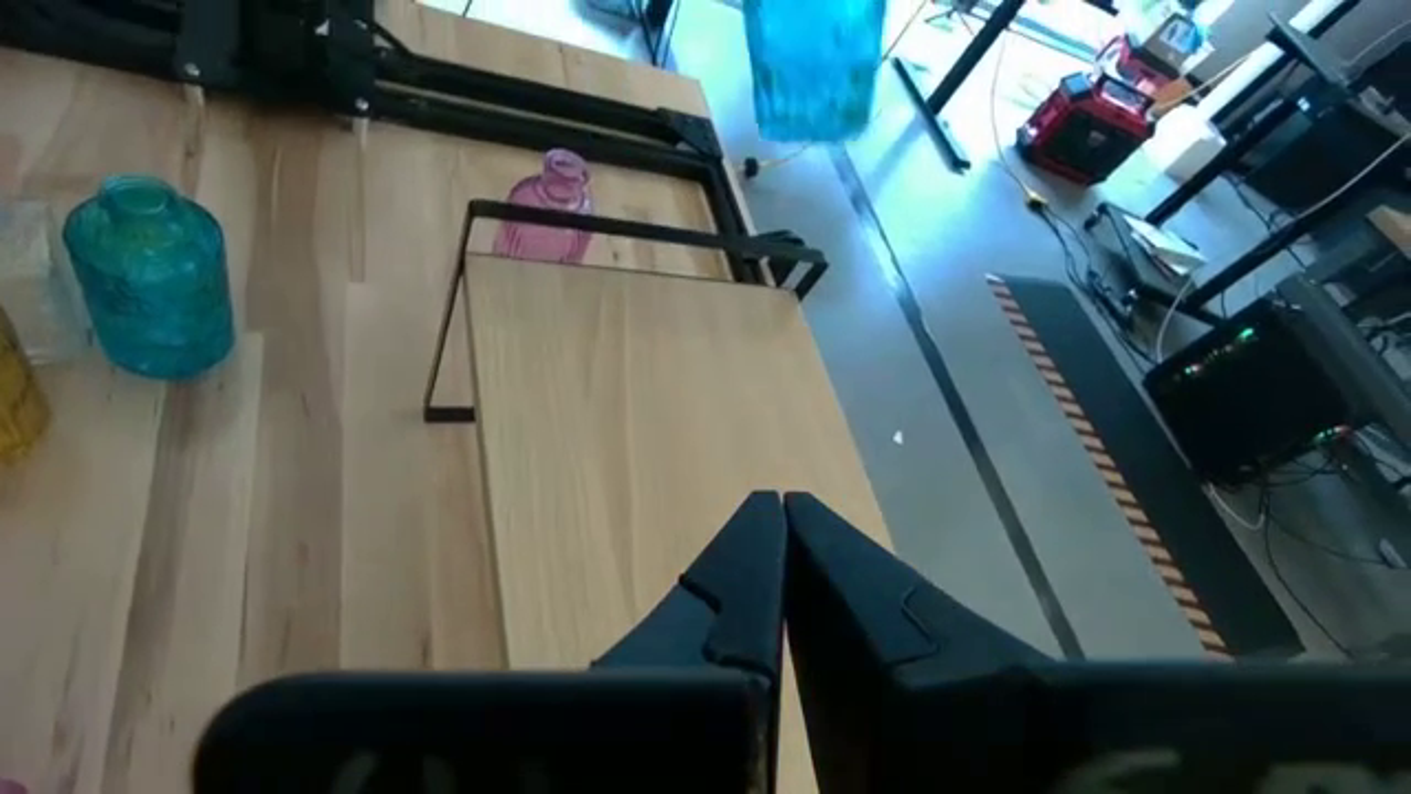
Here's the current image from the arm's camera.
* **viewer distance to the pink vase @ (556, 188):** 445 millimeters
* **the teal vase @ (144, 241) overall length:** 112 millimeters
